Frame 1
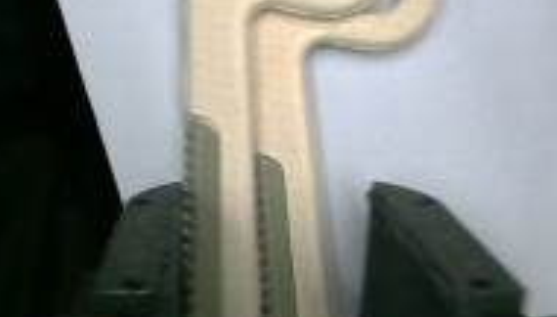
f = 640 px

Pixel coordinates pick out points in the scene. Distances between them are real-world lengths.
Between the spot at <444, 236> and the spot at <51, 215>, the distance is 0.145 meters.
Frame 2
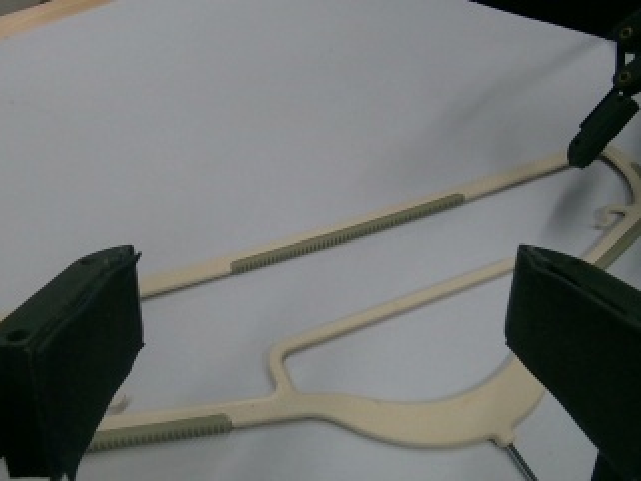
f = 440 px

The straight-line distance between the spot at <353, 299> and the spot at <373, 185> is 0.088 meters.
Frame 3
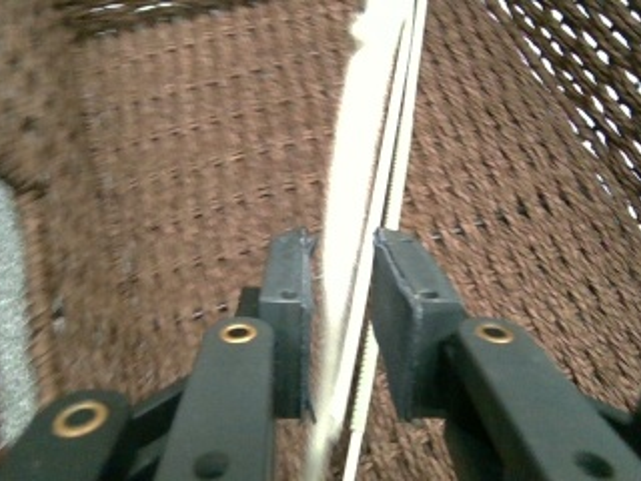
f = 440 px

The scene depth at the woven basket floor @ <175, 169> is 0.216 meters.
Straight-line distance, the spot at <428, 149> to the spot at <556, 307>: 0.099 meters.
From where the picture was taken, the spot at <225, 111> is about 0.231 meters away.
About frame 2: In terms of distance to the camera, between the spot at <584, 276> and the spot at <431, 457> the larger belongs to the spot at <431, 457>.
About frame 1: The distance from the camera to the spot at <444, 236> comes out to 0.081 meters.
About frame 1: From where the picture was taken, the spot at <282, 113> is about 0.112 meters away.
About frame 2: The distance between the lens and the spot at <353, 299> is 0.219 meters.
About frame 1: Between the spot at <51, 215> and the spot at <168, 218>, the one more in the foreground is the spot at <168, 218>.
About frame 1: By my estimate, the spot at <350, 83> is 0.116 meters from the camera.
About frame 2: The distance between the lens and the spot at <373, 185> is 0.277 meters.
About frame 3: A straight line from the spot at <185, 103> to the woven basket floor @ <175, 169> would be 0.041 meters long.
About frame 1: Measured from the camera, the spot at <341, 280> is 0.109 meters away.
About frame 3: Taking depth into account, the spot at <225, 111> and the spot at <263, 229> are 0.072 meters apart.
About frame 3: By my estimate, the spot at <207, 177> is 0.216 meters from the camera.
